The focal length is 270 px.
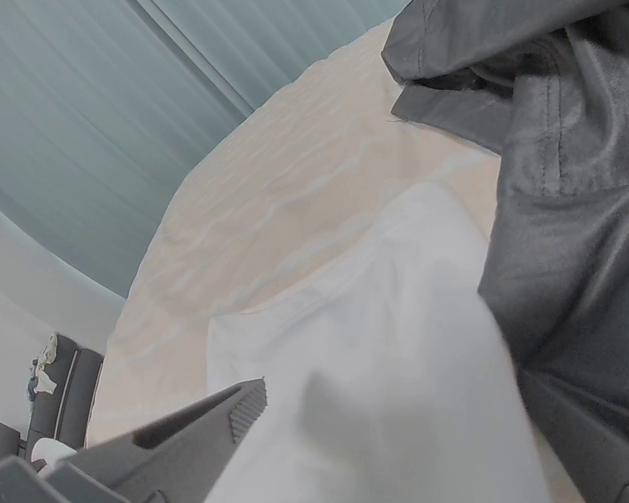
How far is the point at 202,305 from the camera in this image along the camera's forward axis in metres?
0.250

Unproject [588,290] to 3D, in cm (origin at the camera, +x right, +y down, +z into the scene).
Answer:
(7.7, 1.2, 5.2)

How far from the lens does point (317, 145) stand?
0.285m

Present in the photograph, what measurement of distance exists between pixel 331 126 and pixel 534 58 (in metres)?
0.231

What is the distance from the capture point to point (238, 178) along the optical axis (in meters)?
0.431

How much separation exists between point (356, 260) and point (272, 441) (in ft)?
0.316

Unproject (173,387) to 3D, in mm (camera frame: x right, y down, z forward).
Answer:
(-123, 112, 210)

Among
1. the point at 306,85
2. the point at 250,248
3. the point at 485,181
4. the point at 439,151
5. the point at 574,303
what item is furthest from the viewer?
the point at 306,85

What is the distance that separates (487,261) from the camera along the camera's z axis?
0.089m

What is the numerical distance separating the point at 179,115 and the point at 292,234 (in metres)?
1.252

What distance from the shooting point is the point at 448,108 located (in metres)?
0.155

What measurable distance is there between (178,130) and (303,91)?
896 mm

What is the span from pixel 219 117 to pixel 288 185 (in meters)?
1.110

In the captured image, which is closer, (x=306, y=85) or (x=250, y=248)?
(x=250, y=248)

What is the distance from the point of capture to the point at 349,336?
0.114m

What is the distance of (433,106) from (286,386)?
200mm

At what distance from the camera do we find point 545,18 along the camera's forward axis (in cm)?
6.1

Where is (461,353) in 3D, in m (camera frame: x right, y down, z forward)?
(0.047, 0.035, 0.078)

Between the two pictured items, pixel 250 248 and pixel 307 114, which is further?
pixel 307 114

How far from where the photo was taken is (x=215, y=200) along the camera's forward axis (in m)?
0.446

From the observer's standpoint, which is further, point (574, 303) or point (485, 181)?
point (485, 181)

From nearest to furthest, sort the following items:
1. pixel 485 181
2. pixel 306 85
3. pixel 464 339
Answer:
pixel 464 339 < pixel 485 181 < pixel 306 85

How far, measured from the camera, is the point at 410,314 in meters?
0.104
